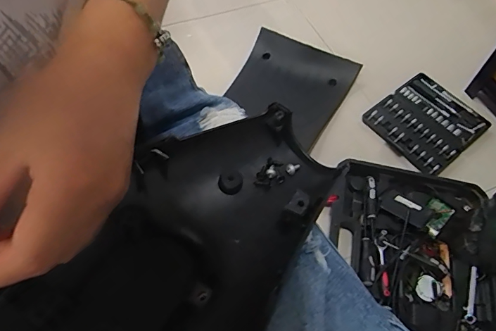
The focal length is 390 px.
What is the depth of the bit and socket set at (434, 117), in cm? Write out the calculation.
Edge pixels: (390, 94), (459, 155)
Real size: about 23.2 cm
Apparent size = sqrt((459 - 390)^2 + (155 - 94)^2) = 92 px
Distance = focal length * real size / apparent size = 390 * 23.2 / 92 = 98.3 cm
